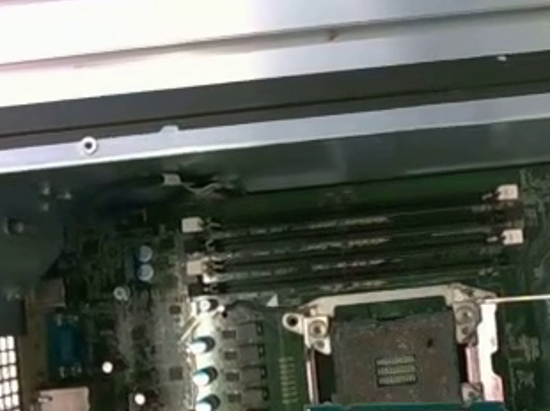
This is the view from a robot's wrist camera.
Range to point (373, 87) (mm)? 193 mm
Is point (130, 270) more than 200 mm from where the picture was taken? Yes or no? yes
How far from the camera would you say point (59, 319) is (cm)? 35.0 cm
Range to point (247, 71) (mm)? 375 mm
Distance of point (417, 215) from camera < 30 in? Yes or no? yes
